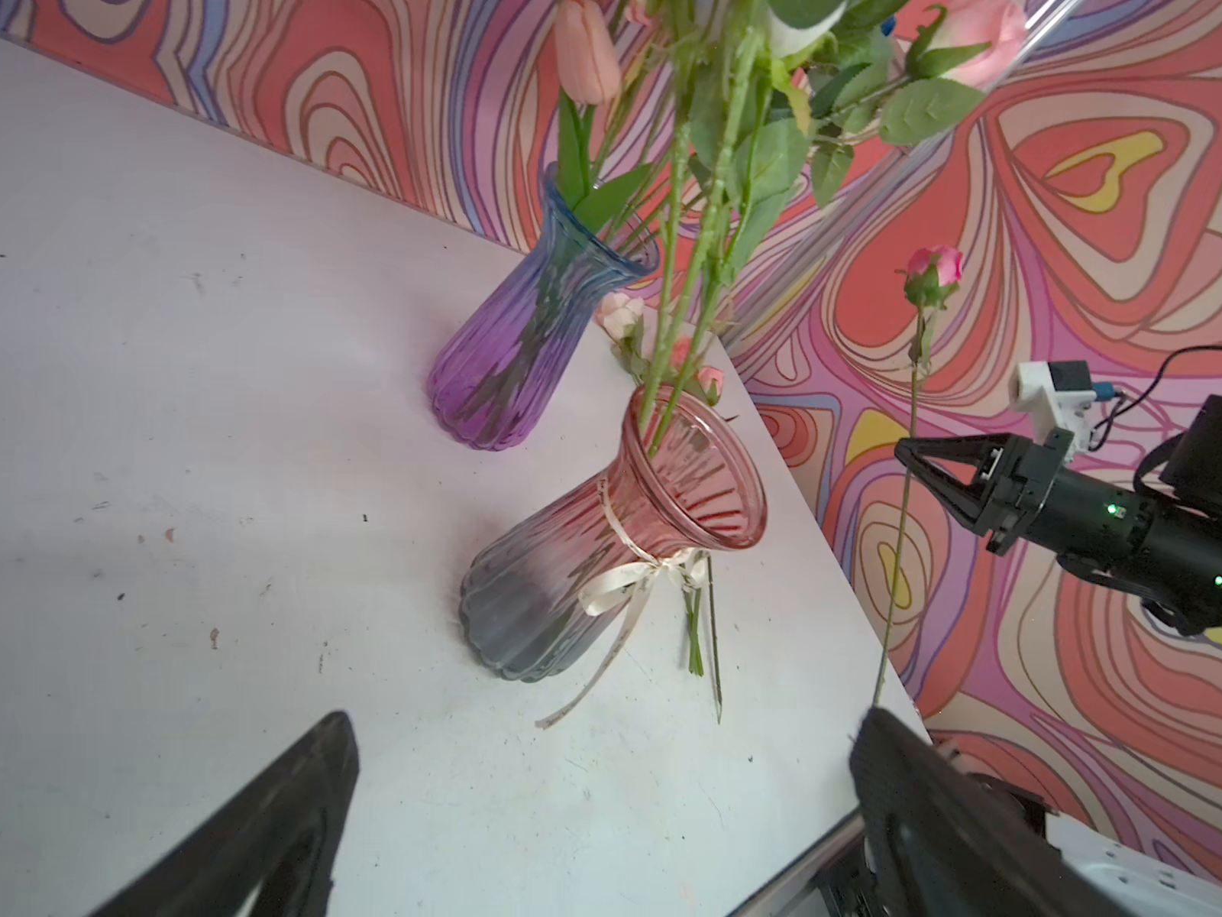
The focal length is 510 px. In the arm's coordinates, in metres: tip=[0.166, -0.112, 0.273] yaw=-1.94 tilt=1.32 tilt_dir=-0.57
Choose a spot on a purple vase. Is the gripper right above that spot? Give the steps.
Purple vase: at (502, 364)
Going straight down, the gripper lands at: (265, 906)
Error right in the image: about 0.026 m
Error up in the image: about 0.310 m
Image right, in the arm's axes = (cos(yaw), sin(yaw)) = (cos(-1.94), sin(-1.94)) = (-0.361, -0.933)
Image up, in the arm's axes = (-sin(yaw), cos(yaw)) = (0.933, -0.361)
Move = error right * image right + error up * image up = 0.026 * (-0.361, -0.933) + 0.310 * (0.933, -0.361) = (0.280, -0.136) m
Target = tip + move = (0.166, -0.112) + (0.280, -0.136) = (0.446, -0.248) m
Distance to move = sqrt(0.280^2 + (-0.136)^2) = 0.311 m
Lined up (within 0.02 m)? 0.311 >= 0.02, so no
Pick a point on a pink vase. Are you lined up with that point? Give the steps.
Pink vase: at (537, 584)
Going straight down, the gripper lands at: (265, 906)
Error right in the image: about 0.075 m
Error up in the image: about 0.138 m
Image right, in the arm's axes = (cos(yaw), sin(yaw)) = (cos(-1.94), sin(-1.94)) = (-0.361, -0.933)
Image up, in the arm's axes = (-sin(yaw), cos(yaw)) = (0.933, -0.361)
Move = error right * image right + error up * image up = 0.075 * (-0.361, -0.933) + 0.138 * (0.933, -0.361) = (0.102, -0.120) m
Target = tip + move = (0.166, -0.112) + (0.102, -0.120) = (0.268, -0.232) m
Distance to move = sqrt(0.102^2 + (-0.120)^2) = 0.157 m
Lined up (within 0.02 m)? 0.157 >= 0.02, so no
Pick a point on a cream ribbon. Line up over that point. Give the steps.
Cream ribbon: at (619, 587)
Going straight down, the gripper lands at: (265, 906)
Error right in the image: about 0.096 m
Error up in the image: about 0.119 m
Image right, in the arm's axes = (cos(yaw), sin(yaw)) = (cos(-1.94), sin(-1.94)) = (-0.361, -0.933)
Image up, in the arm's axes = (-sin(yaw), cos(yaw)) = (0.933, -0.361)
Move = error right * image right + error up * image up = 0.096 * (-0.361, -0.933) + 0.119 * (0.933, -0.361) = (0.076, -0.133) m
Target = tip + move = (0.166, -0.112) + (0.076, -0.133) = (0.242, -0.245) m
Distance to move = sqrt(0.076^2 + (-0.133)^2) = 0.153 m
Already lined up (within 0.02 m)? 0.153 >= 0.02, so no
